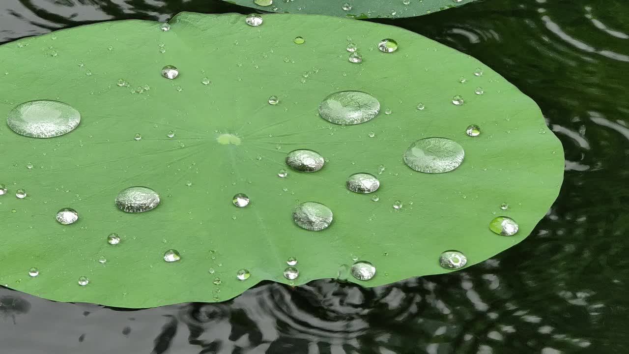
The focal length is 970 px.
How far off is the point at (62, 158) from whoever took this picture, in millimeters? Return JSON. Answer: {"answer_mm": 333}
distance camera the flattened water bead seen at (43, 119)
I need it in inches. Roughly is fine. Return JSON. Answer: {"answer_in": 14}
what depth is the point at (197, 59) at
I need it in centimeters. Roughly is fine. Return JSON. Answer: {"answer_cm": 38}
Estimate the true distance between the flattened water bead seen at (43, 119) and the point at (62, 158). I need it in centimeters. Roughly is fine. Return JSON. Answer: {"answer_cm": 2}
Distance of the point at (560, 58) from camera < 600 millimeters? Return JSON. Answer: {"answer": true}
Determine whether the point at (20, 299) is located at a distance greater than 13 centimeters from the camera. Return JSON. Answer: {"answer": true}
